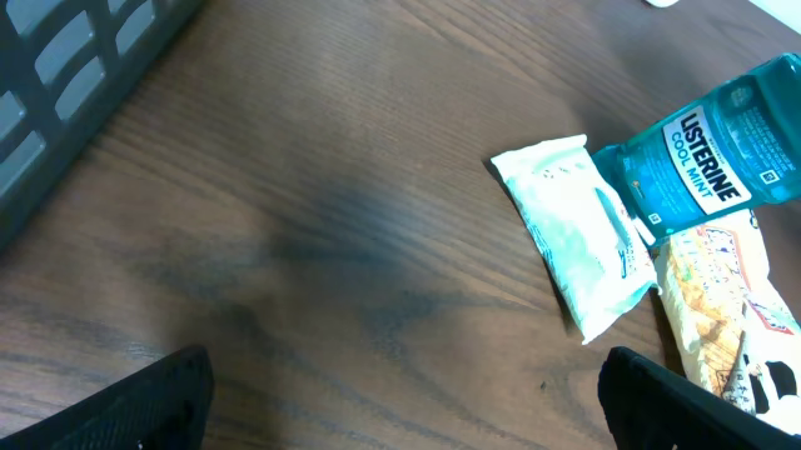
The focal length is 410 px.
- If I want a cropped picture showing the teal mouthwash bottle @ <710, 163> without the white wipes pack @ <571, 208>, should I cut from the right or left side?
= left
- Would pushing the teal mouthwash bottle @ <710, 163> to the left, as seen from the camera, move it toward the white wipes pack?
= yes
